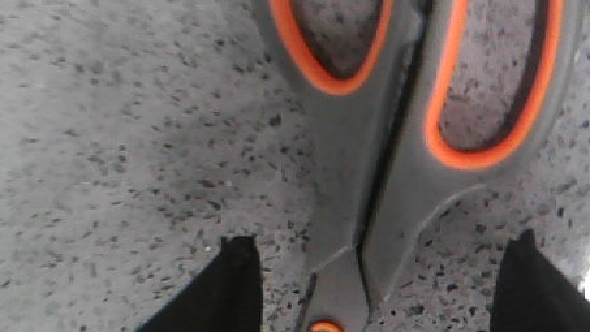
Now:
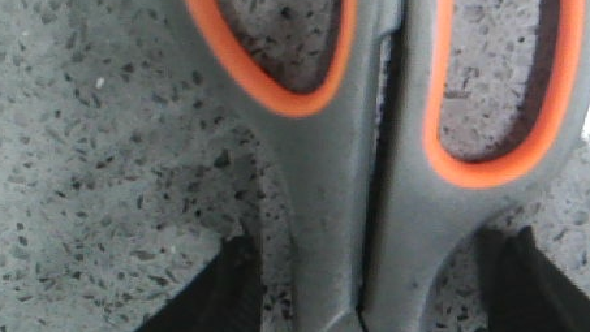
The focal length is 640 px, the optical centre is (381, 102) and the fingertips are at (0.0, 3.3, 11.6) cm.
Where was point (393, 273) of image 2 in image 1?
[387, 223]
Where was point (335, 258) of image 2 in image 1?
[345, 204]
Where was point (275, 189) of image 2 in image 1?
[310, 149]
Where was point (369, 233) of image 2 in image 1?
[374, 192]
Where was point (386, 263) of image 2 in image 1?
[382, 214]
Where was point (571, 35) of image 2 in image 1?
[546, 61]
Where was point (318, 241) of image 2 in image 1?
[334, 190]
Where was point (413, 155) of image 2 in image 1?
[414, 136]
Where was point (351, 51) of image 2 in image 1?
[380, 51]
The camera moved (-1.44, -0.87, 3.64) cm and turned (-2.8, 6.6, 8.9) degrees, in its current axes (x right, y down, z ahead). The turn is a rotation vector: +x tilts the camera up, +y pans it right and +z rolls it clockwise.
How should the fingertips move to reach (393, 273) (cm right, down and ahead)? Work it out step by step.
Same point in image 1: (387, 223)
Lens distortion: small
With the camera's turn undone = (387, 223) rotated by (2.8, -6.6, -8.9) degrees = (330, 195)
Shift in y = 195 − 273 = -78 px
Pixels from centre = 195 − 102 = 93 px
Depth = (focal length × move down − pixels from centre × move ahead) ÷ shift = (640 × (-0.87) − 93 × 3.64) ÷ (-78) = (-556.8 − 338.52) ÷ (-78) = -895.32 ÷ (-78) = 11.5 cm
Right of the camera = (x − centre x) × depth ÷ focal length = (393 − 381) × 11.5 ÷ 640 = 0.2 cm
Down from the camera = (y − centre y) × depth ÷ focal length = (273 − 102) × 11.5 ÷ 640 = 3.1 cm
Offset = (right, down, depth) − fingertips = (0.2, 3.1, 11.5) − (0.0, 3.3, 11.6) = (0.2, -0.2, -0.1) cm
Between the fingers? yes
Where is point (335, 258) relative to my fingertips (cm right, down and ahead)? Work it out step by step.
Same point in image 1: (345, 204)
Lens distortion: small
With the camera's turn undone = (345, 204) rotated by (2.8, -6.6, -8.9) degrees = (285, 183)
Shift in y = 183 − 258 = -75 px
Pixels from centre = 183 − 102 = 81 px
Depth = (focal length × move down − pixels from centre × move ahead) ÷ shift = (640 × (-0.87) − 81 × 3.64) ÷ (-75) = (-556.8 − 294.84) ÷ (-75) = -851.64 ÷ (-75) = 11.4 cm
Right of the camera = (x − centre x) × depth ÷ focal length = (335 − 381) × 11.4 ÷ 640 = -0.8 cm
Down from the camera = (y − centre y) × depth ÷ focal length = (258 − 102) × 11.4 ÷ 640 = 2.8 cm
Offset = (right, down, depth) − fingertips = (-0.8, 2.8, 11.4) − (0.0, 3.3, 11.6) = (-0.8, -0.5, -0.2) cm
Between the fingers? yes
